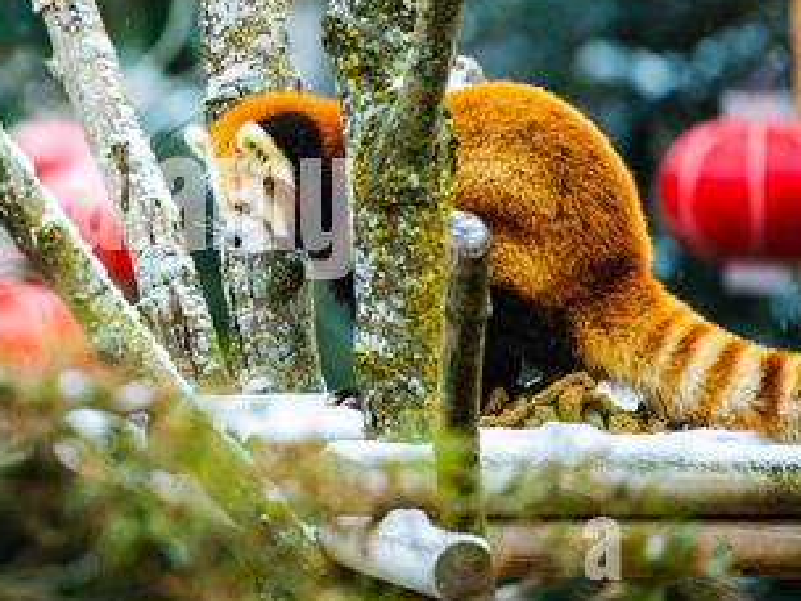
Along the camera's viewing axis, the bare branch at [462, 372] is 322 cm out.
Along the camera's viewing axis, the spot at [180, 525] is 285 cm out.
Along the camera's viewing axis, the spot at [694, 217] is 513 cm out.
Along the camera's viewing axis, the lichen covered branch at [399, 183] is 383 cm out.
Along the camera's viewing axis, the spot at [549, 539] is 366 cm out.
